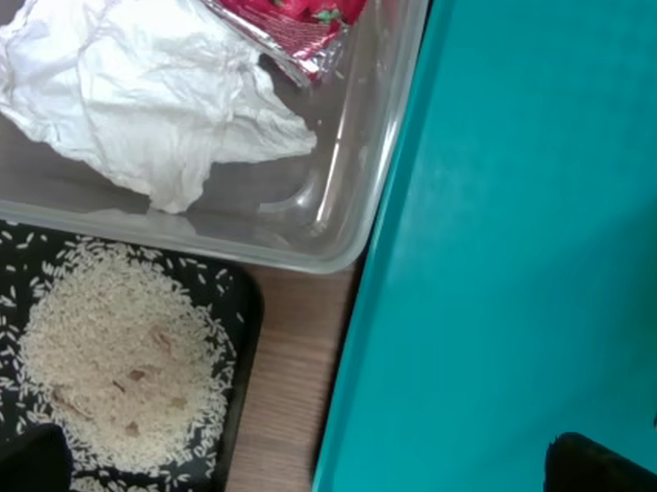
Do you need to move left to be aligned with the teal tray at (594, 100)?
Nope
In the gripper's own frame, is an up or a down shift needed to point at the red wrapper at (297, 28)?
Up
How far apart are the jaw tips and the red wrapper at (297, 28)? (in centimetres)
22.8 centimetres
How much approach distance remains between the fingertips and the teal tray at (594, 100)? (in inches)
9.9 inches
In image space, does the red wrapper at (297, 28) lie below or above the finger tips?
Above
